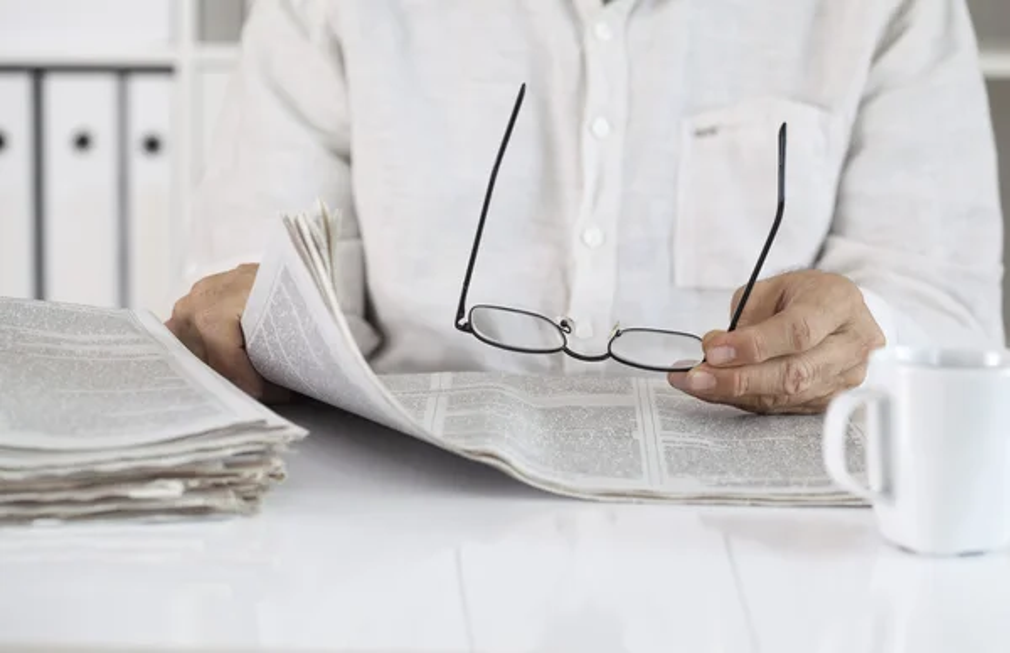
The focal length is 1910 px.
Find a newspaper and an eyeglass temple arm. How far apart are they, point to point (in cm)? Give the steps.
Newspaper: at (531, 409), depth ≈ 91.5 cm
Eyeglass temple arm: at (485, 212), depth ≈ 97.8 cm
Gap across the image ≈ 10.1 cm
Depth gap = 97.8 - 91.5 = 6.3 cm
Total distance = √(gap across the image² + depth gap²) = √(10.1² + 6.3²) = 11.9 cm
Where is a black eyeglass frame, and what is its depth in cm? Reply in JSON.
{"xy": [616, 334], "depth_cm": 97.1}
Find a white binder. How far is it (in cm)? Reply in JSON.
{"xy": [150, 194], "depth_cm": 158.6}
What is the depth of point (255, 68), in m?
1.279
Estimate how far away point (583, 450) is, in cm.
86.2
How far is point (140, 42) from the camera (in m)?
1.581
